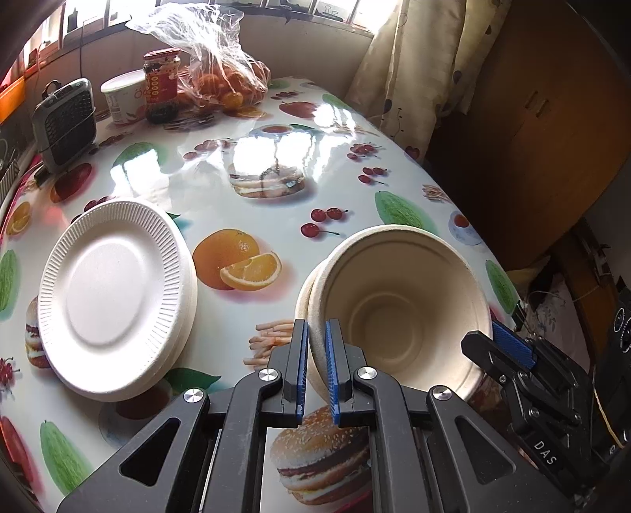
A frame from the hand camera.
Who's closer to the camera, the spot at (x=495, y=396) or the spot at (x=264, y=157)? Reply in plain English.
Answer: Looking at the spot at (x=495, y=396) and the spot at (x=264, y=157), the camera sits closer to the spot at (x=495, y=396).
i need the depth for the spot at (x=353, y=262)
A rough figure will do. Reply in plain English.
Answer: The distance from the camera to the spot at (x=353, y=262) is 6 inches.
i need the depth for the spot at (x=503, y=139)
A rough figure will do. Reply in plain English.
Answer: The range from the camera to the spot at (x=503, y=139) is 25 inches.
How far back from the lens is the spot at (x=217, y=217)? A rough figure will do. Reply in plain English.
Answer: In camera coordinates, the spot at (x=217, y=217) has a depth of 9 inches.
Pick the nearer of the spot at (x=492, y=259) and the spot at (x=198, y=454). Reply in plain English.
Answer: Between the spot at (x=492, y=259) and the spot at (x=198, y=454), the one closer to the camera is the spot at (x=198, y=454).
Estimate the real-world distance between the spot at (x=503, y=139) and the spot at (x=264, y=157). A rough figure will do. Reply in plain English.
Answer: Taking depth into account, the spot at (x=503, y=139) and the spot at (x=264, y=157) are 37 inches apart.
